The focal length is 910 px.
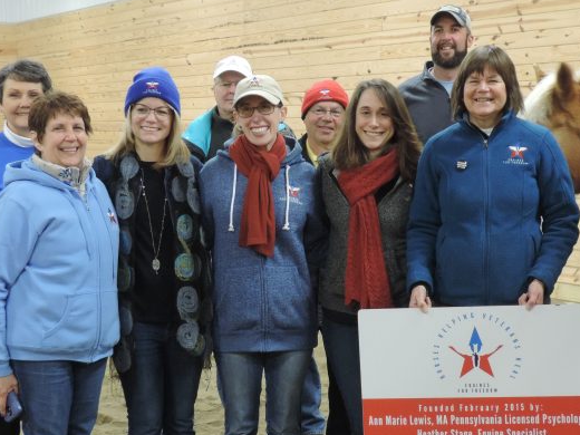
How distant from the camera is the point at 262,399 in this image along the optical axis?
191 inches

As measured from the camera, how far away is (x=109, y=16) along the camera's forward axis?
1197 centimetres

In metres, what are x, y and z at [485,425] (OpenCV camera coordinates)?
(0.56, 0.59, 2.57)

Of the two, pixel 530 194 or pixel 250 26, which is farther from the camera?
pixel 250 26

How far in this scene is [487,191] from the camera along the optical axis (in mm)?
2589

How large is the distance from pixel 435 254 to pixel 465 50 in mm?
1386

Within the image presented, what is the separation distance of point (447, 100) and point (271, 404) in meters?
1.50

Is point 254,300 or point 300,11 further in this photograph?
point 300,11

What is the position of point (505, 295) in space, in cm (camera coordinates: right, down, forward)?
(62, 22, 259)

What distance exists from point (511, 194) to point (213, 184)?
90cm

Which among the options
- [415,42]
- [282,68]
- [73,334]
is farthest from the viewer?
[282,68]

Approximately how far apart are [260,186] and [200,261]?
1.00 ft

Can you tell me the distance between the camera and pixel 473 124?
2.67 meters

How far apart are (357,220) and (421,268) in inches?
10.1

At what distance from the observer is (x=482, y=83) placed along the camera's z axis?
2.60 meters

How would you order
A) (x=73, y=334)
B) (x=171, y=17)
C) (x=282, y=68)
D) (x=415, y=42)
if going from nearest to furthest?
(x=73, y=334) → (x=415, y=42) → (x=282, y=68) → (x=171, y=17)

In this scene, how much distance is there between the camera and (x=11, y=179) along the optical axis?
259 centimetres

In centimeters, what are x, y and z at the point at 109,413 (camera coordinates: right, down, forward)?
(-92, 100, 460)

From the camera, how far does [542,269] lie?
2.56m

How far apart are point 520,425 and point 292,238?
0.87m

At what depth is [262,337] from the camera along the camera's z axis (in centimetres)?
275

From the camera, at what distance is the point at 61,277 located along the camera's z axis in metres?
2.54

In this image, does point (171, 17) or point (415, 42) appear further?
point (171, 17)
